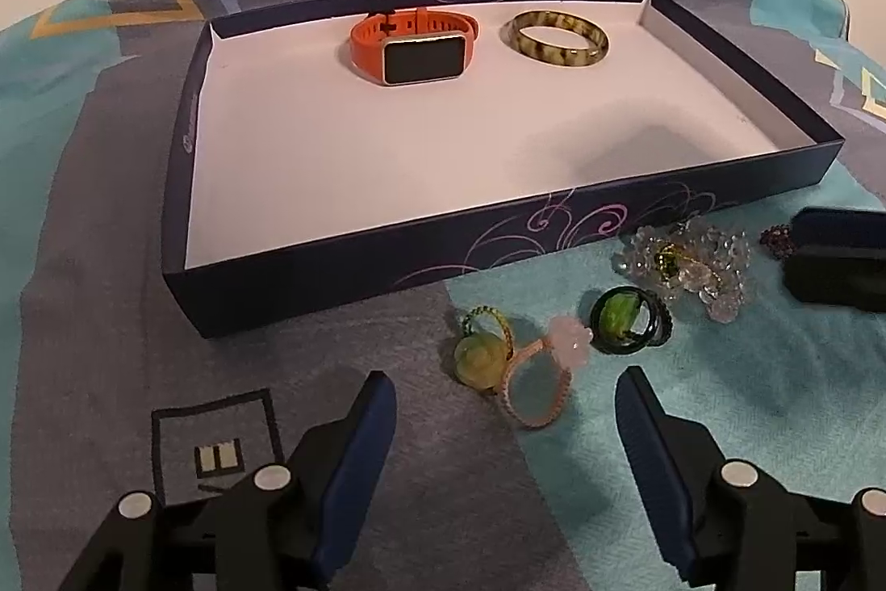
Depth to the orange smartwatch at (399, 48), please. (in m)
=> Close to 0.218 m.
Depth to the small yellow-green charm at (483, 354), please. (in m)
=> Close to 0.139 m.
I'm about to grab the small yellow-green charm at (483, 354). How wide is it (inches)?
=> Close to 0.6 in.
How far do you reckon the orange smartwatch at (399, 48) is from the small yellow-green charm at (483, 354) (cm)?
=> 15.5 cm or so.
